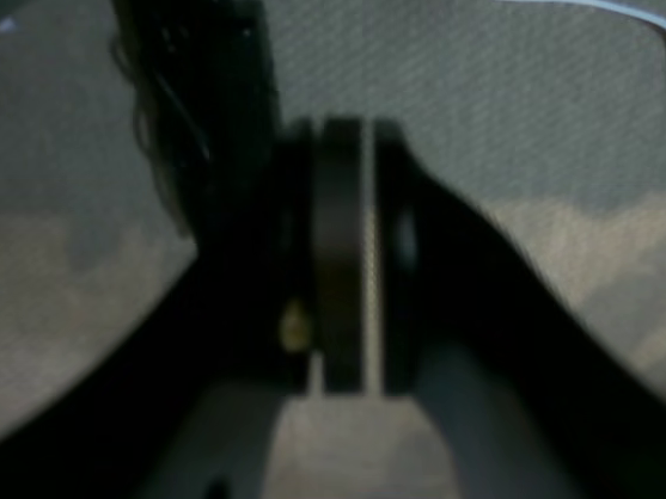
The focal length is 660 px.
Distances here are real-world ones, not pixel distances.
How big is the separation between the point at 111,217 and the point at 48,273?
115 millimetres

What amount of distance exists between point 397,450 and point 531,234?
431 millimetres

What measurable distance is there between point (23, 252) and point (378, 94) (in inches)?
17.07

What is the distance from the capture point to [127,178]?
2.256 ft

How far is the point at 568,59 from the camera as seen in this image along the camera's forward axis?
0.601 metres

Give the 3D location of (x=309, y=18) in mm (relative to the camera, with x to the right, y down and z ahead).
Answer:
(-20, -206, 575)

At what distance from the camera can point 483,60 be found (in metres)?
0.602

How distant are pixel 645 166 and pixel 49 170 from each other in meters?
0.620

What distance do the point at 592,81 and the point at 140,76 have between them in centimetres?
43.2

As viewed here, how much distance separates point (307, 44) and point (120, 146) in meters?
0.220

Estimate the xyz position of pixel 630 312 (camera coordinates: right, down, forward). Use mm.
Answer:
(372, 78, 803)

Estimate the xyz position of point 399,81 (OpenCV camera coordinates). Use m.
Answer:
(0.064, -0.160, 0.613)

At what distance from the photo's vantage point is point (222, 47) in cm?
54.2

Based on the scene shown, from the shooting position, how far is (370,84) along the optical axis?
614mm

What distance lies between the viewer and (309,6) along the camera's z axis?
567 millimetres

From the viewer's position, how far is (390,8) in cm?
57.0

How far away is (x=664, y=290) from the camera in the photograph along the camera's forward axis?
78.2cm

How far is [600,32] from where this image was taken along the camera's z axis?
0.585 meters
